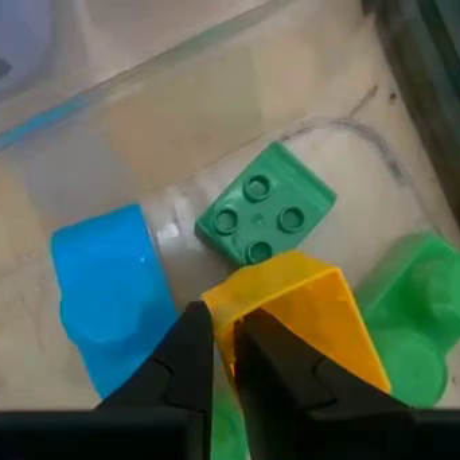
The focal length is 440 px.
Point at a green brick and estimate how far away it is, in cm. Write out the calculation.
Position in the image: (275, 202)
Endpoints: (226, 254), (307, 169)
Size in the image = √((307 - 226)² + (254 - 169)²) = 117 px
Real size ≈ 4.3 cm
Distance = focal length × real size / size in the image = 440 × 4.3 / 117 = 16.2 cm
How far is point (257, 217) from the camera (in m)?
0.16
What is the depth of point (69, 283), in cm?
12.6
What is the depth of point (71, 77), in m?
0.18
